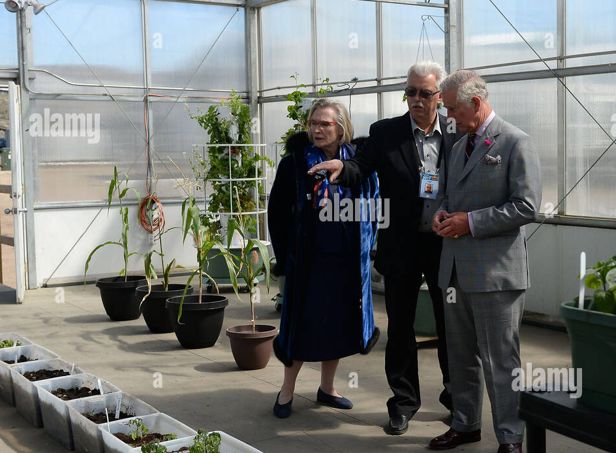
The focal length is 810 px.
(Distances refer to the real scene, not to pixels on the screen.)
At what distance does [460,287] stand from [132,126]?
6320 mm

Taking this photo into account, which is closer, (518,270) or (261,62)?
(518,270)

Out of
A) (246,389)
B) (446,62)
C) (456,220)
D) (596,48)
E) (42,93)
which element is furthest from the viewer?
(42,93)

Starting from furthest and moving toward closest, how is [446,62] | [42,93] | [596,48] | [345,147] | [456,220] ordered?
[42,93]
[446,62]
[596,48]
[345,147]
[456,220]

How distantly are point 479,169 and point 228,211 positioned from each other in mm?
4834

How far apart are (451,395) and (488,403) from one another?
0.56m

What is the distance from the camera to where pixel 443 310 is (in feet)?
10.7

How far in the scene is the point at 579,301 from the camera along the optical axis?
1.73 m

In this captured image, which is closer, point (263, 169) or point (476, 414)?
point (476, 414)

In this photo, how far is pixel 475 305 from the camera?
2.96 metres

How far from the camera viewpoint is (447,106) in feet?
9.70

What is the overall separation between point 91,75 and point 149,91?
63cm

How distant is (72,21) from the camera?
8296 millimetres

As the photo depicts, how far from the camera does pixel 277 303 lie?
251 inches

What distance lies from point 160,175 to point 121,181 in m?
1.20

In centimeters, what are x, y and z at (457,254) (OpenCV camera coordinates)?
(55, 10, 296)

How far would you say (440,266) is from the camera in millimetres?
3085

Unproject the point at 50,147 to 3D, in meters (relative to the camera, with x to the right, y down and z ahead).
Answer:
(-2.53, -0.78, 8.20)

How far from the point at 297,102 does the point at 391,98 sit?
1.38 meters

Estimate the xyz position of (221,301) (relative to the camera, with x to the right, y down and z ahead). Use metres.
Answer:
(-0.56, 0.49, 5.33)

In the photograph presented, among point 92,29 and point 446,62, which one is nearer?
point 446,62

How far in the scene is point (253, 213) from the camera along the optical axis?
6.57 meters

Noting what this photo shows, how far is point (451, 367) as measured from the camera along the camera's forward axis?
316 centimetres
